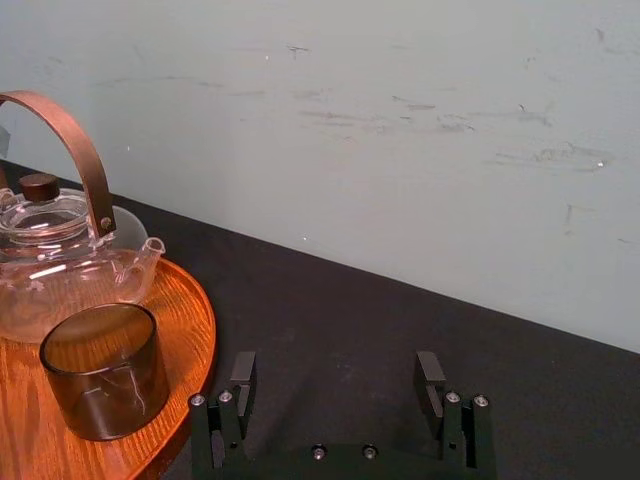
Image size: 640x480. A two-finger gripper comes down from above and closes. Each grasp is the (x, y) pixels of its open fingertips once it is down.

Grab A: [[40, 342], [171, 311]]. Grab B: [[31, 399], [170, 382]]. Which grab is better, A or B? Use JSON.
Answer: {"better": "B", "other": "slips"}

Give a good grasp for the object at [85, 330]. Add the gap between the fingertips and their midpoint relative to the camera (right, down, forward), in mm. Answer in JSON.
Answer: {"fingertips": [[30, 397], [177, 346]], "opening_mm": 87, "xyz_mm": [-139, 81, 256]}

